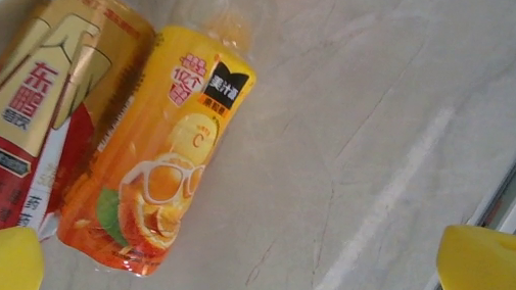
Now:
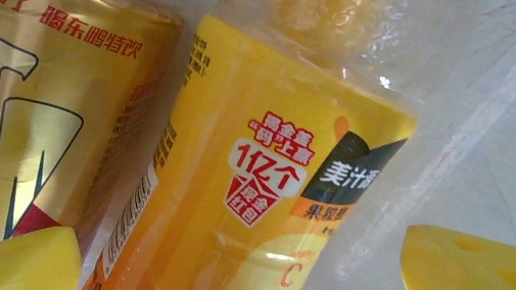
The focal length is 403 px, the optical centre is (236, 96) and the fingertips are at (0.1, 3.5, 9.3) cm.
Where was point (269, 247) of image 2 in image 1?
[187, 119]
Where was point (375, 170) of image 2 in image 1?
[236, 89]
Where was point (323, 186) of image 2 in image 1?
[211, 88]
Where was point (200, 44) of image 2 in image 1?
[160, 35]
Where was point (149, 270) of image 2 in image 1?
[129, 134]
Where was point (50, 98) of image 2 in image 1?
[101, 49]
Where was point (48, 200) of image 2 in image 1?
[89, 102]
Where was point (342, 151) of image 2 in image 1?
[218, 71]
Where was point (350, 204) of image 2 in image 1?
[226, 108]
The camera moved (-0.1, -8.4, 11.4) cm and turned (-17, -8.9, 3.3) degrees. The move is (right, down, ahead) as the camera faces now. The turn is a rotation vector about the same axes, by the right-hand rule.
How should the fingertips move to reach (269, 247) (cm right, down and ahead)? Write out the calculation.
Match in image 1: (187, 119)
Lens distortion: small
With the camera's turn undone = (187, 119) rotated by (17, 8.9, -3.3) degrees = (248, -1)
Shift in y = -1 − 247 = -248 px
Pixels from centre = -1 − 96 = -97 px
Depth = (focal length × move down − pixels from centre × move ahead) / shift = (403 × (-8.4) − (-97) × 11.4) / (-248) = (-3385.2 − (-1105.8)) / (-248) = -2279.4 / (-248) = 9.2 cm
Right of the camera = (x − centre x) × depth / focal length = (269 − 236) × 9.2 / 403 = 0.8 cm
Down from the camera = (y − centre y) × depth / focal length = (247 − 96) × 9.2 / 403 = 3.4 cm
From the fingertips = (right, down, depth) − fingertips = (0.8, 3.4, 9.2) − (0.1, 3.5, 9.3) = (0.7, -0.1, -0.1) cm
If I closed now, would that point be between the fingertips? yes
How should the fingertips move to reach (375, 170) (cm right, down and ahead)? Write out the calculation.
Match in image 1: (236, 89)
Lens distortion: small
With the camera's turn undone = (236, 89) rotated by (17, 8.9, -3.3) degrees = (297, -38)
Shift in y = -38 − 170 = -208 px
Pixels from centre = -38 − 96 = -134 px
Depth = (focal length × move down − pixels from centre × move ahead) / shift = (403 × (-8.4) − (-134) × 11.4) / (-208) = (-3385.2 − (-1527.6)) / (-208) = -1857.6 / (-208) = 8.9 cm
Right of the camera = (x − centre x) × depth / focal length = (375 − 236) × 8.9 / 403 = 3.1 cm
Down from the camera = (y − centre y) × depth / focal length = (170 − 96) × 8.9 / 403 = 1.6 cm
From the fingertips = (right, down, depth) − fingertips = (3.1, 1.6, 8.9) − (0.1, 3.5, 9.3) = (3.0, -1.9, -0.4) cm
If I closed now, would that point be between the fingertips? maybe
